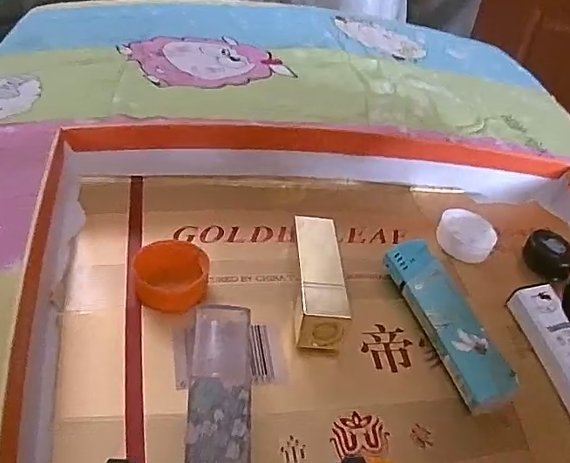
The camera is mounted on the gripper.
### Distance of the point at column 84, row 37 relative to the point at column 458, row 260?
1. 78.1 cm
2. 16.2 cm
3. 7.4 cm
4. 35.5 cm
4

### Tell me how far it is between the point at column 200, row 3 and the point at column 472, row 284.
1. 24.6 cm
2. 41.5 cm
2

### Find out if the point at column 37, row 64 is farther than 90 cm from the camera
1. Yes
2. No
2

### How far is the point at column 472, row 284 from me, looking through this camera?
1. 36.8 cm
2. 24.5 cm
2

